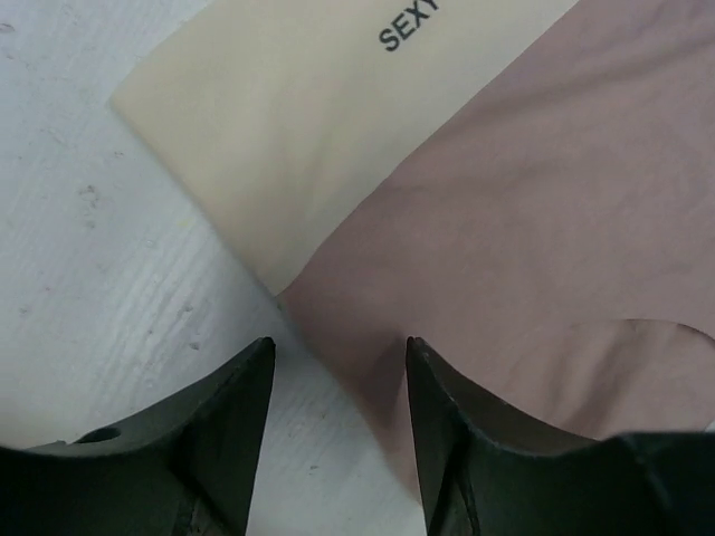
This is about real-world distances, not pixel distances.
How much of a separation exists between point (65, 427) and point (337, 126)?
0.135m

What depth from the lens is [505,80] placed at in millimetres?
146

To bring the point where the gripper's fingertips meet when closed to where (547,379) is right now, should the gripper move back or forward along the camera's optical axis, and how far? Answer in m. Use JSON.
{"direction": "forward", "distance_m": 0.022}

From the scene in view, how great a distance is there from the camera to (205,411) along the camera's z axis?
0.275 ft

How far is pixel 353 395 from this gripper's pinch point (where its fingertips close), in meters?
0.024

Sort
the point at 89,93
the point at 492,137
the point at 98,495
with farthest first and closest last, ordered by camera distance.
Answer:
the point at 492,137
the point at 89,93
the point at 98,495

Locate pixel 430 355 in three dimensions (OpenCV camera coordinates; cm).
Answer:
(1.8, 2.4, 12.2)

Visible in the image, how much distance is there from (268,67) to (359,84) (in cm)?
2.8

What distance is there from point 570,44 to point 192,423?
0.161 meters

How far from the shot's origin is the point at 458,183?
5.90 inches

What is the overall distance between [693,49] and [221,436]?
0.196 meters

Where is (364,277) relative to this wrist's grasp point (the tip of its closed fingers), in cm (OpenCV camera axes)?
(0.8, -2.2, 0.3)

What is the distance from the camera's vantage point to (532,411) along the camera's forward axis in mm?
172

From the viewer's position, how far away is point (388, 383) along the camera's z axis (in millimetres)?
160

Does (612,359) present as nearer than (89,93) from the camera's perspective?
No

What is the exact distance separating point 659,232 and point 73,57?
207mm

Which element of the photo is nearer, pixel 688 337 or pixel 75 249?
pixel 75 249

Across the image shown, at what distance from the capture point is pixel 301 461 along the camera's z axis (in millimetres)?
160

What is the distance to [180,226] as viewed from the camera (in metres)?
0.138

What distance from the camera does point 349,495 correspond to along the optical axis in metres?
0.166

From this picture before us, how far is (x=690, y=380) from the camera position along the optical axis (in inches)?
7.15

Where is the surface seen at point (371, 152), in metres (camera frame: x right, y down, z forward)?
(0.002, -0.039, 0.143)

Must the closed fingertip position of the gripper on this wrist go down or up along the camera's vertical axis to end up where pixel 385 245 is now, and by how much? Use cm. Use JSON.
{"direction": "up", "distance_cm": 3.4}

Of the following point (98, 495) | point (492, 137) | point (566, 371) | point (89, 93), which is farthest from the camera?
point (566, 371)

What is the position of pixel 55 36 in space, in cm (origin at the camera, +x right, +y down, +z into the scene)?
(-8.8, -6.7, 12.3)

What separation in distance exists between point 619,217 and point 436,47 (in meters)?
0.092

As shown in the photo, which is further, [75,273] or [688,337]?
[688,337]
